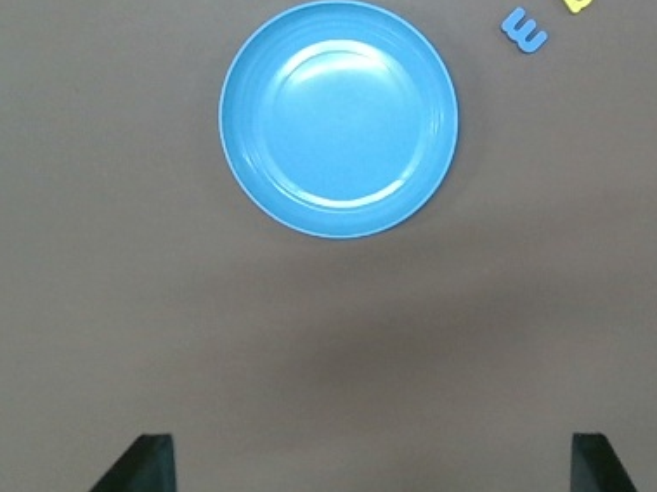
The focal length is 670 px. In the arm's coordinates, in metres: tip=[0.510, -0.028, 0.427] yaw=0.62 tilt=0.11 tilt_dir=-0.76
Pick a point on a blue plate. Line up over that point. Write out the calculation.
Blue plate: pixel (337, 101)
Where the gripper would land: (395, 168)
Error right in the image ≈ -0.049 m
Error up in the image ≈ 0.059 m
Image right, in the arm's axes = (cos(yaw), sin(yaw)) = (cos(0.62), sin(0.62)) = (0.814, 0.581)
Image up, in the arm's axes = (-sin(yaw), cos(yaw)) = (-0.581, 0.814)
Move = error right × image right + error up × image up = -0.049 × (0.814, 0.581) + 0.059 × (-0.581, 0.814) = (-0.074, 0.020) m
Goal = tip + move = (0.510, -0.028) + (-0.074, 0.020) = (0.436, -0.008) m
Distance to move = √((-0.074)² + 0.020²) = 0.077 m
Lined up already (within 0.02 m)? 0.077 ≥ 0.02, so no
